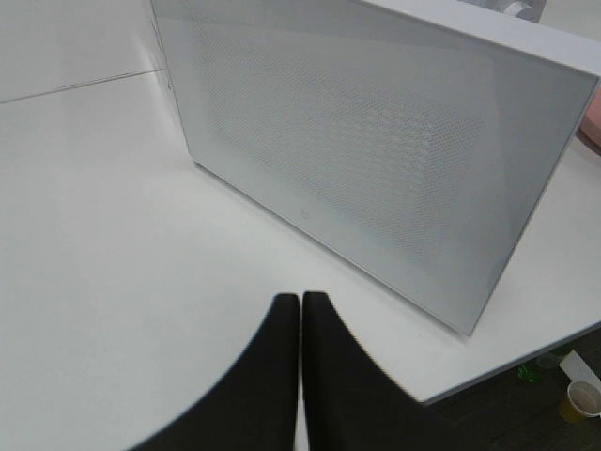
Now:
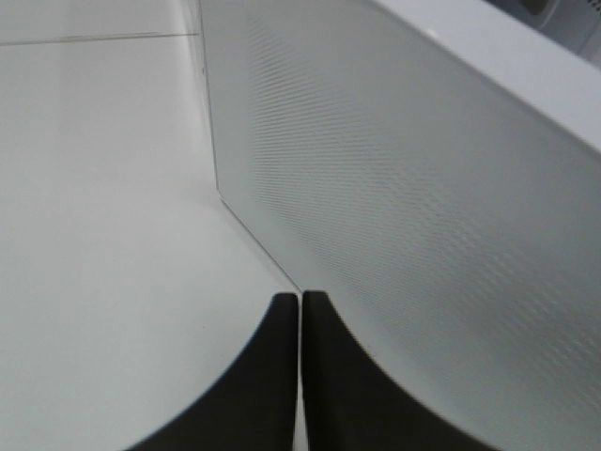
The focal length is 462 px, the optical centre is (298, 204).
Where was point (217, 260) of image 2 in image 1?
[195, 202]
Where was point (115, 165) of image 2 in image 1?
[111, 158]
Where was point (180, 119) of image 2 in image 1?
[156, 123]
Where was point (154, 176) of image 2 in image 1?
[141, 159]
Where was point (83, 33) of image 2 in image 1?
[74, 82]
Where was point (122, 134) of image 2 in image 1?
[113, 139]
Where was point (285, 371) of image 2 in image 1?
on the gripper
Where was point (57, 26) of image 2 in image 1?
[53, 80]
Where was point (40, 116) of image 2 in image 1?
[50, 137]
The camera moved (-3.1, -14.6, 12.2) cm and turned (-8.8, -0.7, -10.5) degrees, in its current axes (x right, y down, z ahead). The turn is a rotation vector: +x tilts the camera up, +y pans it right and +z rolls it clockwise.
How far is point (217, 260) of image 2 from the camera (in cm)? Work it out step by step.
Same point in image 1: (195, 202)
Lens distortion: small
With the camera's turn undone = (195, 202) rotated by (8.8, 0.7, 10.5) degrees = (208, 112)
Disparity in y = 112 - 260 = -148 px
Pixels from centre = 112 - 204 = -92 px
Depth = (focal length * move down - pixels from centre * move ahead) / disparity = (462 * (-14.6) - (-92) * 12.2) / (-148) = (-6745.2 - (-1122.4)) / (-148) = -5622.8 / (-148) = 38.0 cm
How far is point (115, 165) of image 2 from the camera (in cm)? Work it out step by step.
Same point in image 1: (111, 158)
Lens distortion: small
With the camera's turn undone = (111, 158) rotated by (8.8, 0.7, 10.5) degrees = (130, 51)
Disparity in y = 51 - 165 = -114 px
Pixels from centre = 51 - 204 = -153 px
Depth = (focal length * move down - pixels from centre * move ahead) / disparity = (462 * (-14.6) - (-153) * 12.2) / (-114) = (-6745.2 - (-1866.6)) / (-114) = -4878.6 / (-114) = 42.8 cm
